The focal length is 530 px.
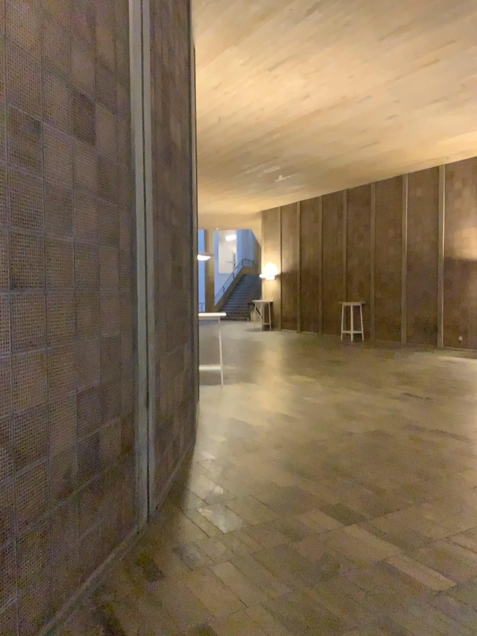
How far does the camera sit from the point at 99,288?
9.38ft

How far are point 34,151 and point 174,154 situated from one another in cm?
244

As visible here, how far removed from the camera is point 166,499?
3.88 m

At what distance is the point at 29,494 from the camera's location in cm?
225

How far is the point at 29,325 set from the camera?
7.34ft

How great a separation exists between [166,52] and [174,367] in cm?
263

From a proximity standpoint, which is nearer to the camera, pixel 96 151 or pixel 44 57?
pixel 44 57

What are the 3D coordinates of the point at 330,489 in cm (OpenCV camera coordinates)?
(71, 136, 403)

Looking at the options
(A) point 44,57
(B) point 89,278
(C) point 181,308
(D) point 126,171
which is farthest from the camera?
(C) point 181,308

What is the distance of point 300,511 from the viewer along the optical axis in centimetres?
366

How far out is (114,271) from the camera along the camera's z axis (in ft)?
10.1

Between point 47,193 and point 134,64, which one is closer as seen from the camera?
point 47,193

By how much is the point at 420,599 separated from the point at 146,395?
1948mm

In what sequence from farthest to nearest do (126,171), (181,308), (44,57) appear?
1. (181,308)
2. (126,171)
3. (44,57)

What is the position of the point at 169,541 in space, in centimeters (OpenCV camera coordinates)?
(-42, 141, 325)

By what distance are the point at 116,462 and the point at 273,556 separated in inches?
41.9

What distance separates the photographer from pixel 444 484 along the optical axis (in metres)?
4.09

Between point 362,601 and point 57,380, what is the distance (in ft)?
6.10

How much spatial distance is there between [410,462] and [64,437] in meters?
3.16

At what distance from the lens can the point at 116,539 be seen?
122 inches

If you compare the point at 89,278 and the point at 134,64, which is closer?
the point at 89,278

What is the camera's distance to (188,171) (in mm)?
4789

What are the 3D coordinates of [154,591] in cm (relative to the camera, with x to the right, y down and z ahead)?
(-43, 145, 275)
